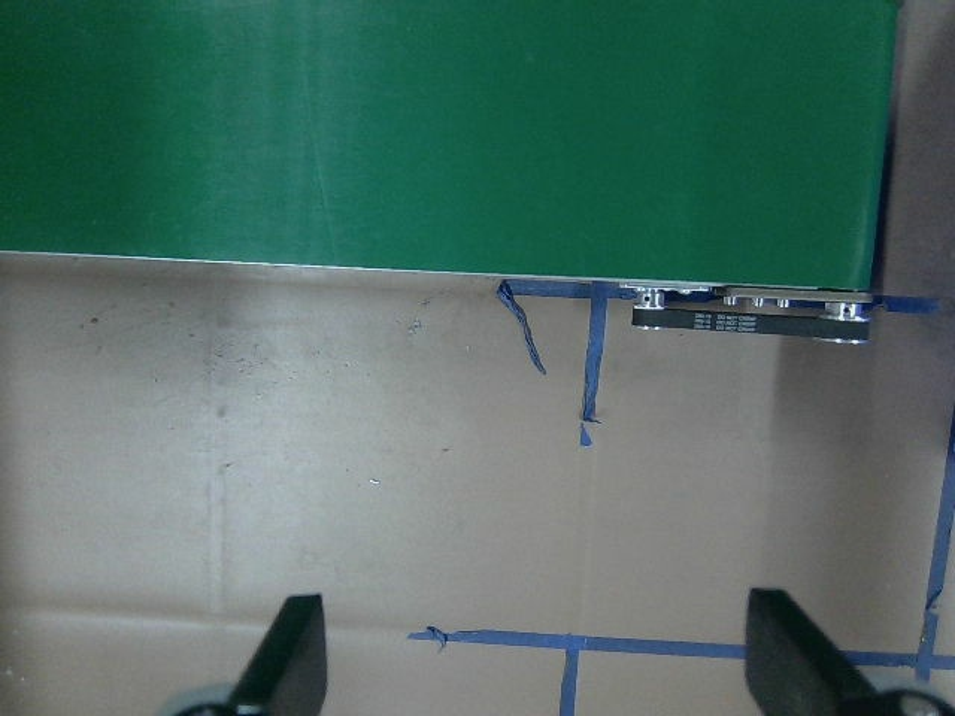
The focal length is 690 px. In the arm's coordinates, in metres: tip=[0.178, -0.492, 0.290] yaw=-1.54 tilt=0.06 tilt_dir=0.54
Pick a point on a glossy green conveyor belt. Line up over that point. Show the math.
Glossy green conveyor belt: pixel (661, 140)
Where the gripper would land: (514, 419)
Gap right in the picture ≈ 0.080 m
Gap up in the picture ≈ 0.158 m
Picture right, in the arm's axes = (cos(yaw), sin(yaw)) = (cos(-1.54), sin(-1.54)) = (0.031, -1.000)
Picture up, in the arm's axes = (-sin(yaw), cos(yaw)) = (1.000, 0.031)
Move = gap right × picture right + gap up × picture up = 0.080 × (0.031, -1.000) + 0.158 × (1.000, 0.031) = (0.160, -0.075) m
New position = tip + move = (0.178, -0.492) + (0.160, -0.075) = (0.338, -0.567) m
Distance to move = √(0.160² + (-0.075)²) = 0.177 m
Already lined up (within 0.02 m)? 0.177 ≥ 0.02, so no
